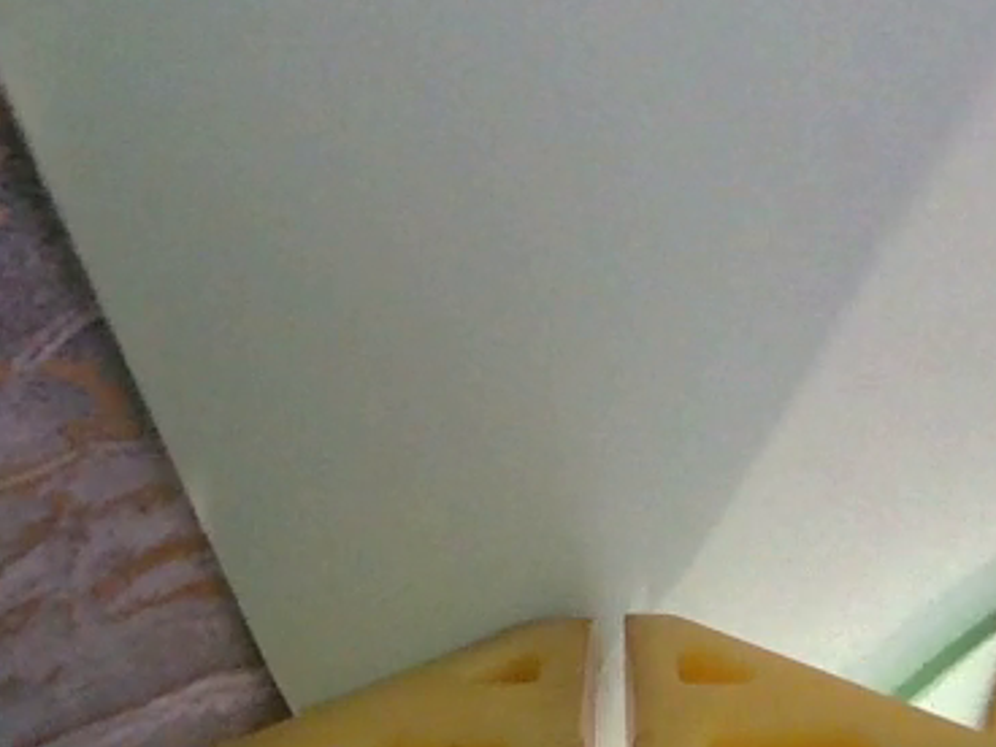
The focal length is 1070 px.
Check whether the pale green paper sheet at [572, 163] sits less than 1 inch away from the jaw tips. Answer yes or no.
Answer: No.
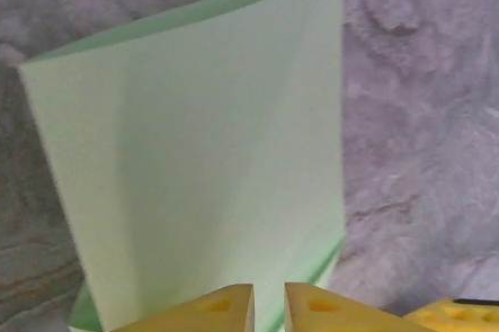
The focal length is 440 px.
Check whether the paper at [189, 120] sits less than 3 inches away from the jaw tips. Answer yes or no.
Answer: Yes.
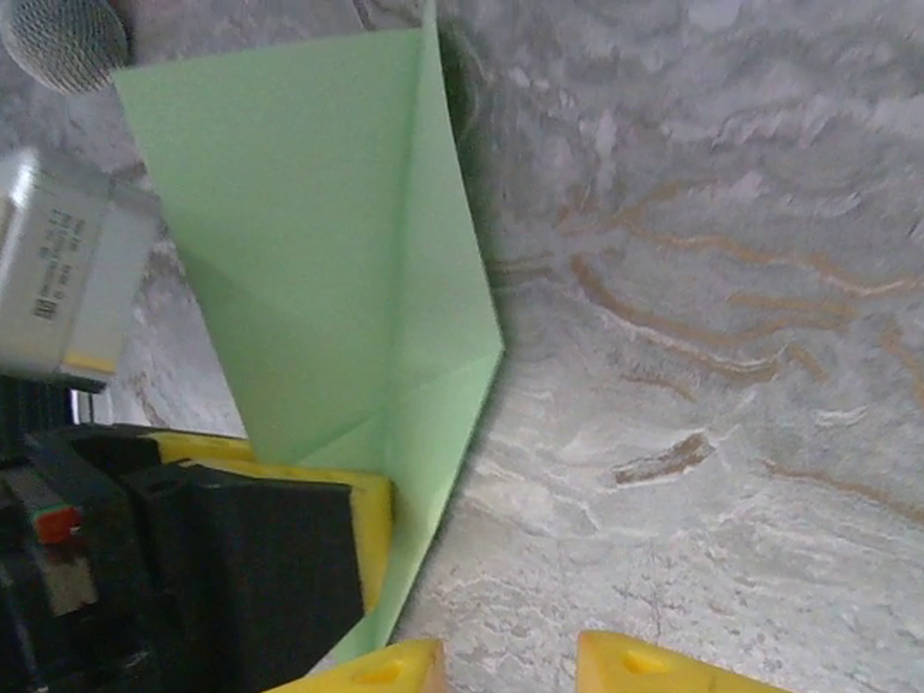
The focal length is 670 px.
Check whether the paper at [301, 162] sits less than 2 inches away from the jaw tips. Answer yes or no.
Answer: No.
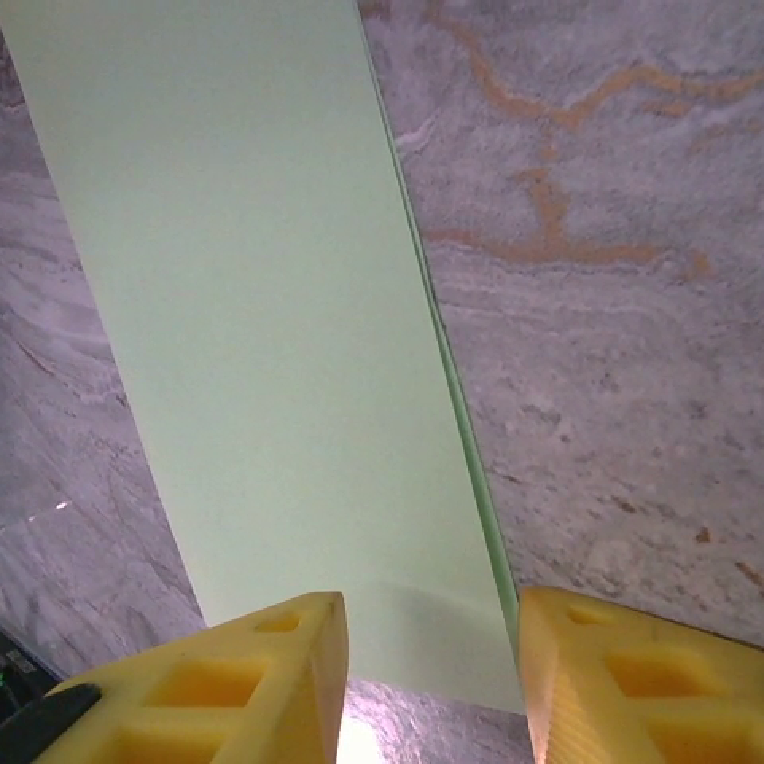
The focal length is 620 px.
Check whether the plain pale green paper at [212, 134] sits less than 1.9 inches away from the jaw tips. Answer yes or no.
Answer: No.
